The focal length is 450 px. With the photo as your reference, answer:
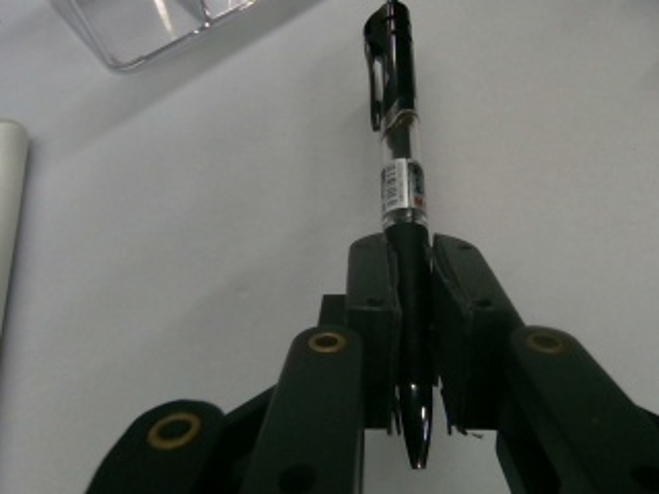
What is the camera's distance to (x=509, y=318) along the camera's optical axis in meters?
0.07

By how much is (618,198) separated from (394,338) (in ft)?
0.42

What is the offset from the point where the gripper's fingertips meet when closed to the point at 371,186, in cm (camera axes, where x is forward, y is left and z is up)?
(4.7, 0.4, 2.8)

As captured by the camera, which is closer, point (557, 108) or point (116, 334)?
point (116, 334)

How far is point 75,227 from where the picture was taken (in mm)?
153

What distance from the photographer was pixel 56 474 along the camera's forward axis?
0.12 metres

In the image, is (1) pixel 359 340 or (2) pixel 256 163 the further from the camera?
(2) pixel 256 163

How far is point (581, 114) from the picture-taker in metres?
0.17

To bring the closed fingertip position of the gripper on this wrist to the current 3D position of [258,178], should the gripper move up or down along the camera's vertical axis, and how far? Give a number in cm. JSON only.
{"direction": "up", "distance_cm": 3.1}

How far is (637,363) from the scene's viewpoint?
0.430 ft

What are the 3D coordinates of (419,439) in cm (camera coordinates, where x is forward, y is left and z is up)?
(8.1, -1.7, -3.5)

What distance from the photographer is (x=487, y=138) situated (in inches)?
6.57

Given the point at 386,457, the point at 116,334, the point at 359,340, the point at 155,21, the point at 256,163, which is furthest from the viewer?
the point at 155,21

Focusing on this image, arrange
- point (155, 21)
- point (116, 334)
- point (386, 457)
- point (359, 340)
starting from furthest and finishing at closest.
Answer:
point (155, 21)
point (116, 334)
point (386, 457)
point (359, 340)

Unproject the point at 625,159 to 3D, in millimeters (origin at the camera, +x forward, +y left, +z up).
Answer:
(162, -114, 34)

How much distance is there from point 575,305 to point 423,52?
119mm

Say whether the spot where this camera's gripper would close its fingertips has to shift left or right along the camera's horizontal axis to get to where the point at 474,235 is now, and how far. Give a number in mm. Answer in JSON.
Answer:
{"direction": "right", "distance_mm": 31}

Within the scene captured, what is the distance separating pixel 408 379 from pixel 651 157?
0.15 metres

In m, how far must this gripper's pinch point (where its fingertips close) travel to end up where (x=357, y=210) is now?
0.05

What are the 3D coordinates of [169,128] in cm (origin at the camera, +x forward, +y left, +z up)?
(17.0, 5.9, 4.4)

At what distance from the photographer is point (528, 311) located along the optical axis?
0.456ft

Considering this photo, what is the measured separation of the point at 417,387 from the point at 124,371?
0.09 meters

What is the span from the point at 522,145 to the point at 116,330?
0.15 meters

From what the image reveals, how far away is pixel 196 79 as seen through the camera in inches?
7.08

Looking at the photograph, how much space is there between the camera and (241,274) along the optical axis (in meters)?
0.15

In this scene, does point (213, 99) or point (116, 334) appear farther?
point (213, 99)

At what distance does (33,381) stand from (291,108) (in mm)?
123
